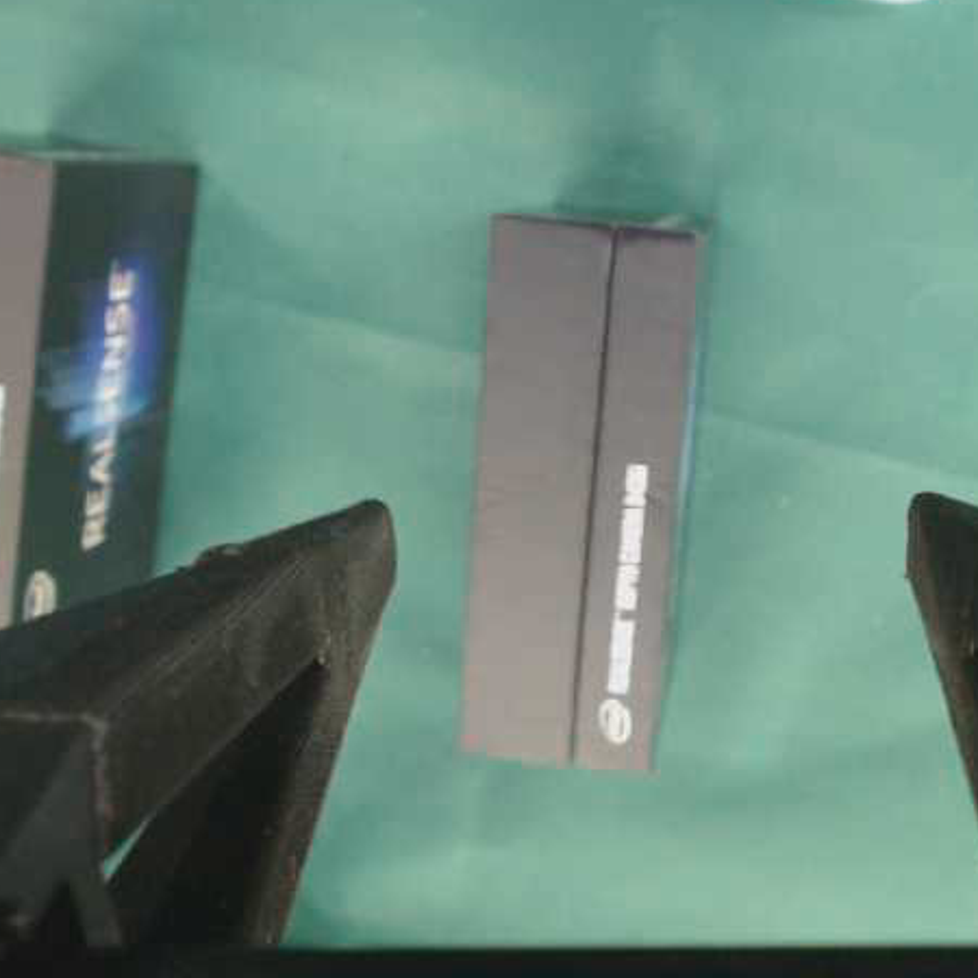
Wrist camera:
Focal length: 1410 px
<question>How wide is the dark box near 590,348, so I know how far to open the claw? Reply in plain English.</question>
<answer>Somewhere near 5.1 centimetres.</answer>
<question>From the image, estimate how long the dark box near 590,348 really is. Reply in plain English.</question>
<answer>That's around 13.9 centimetres.</answer>
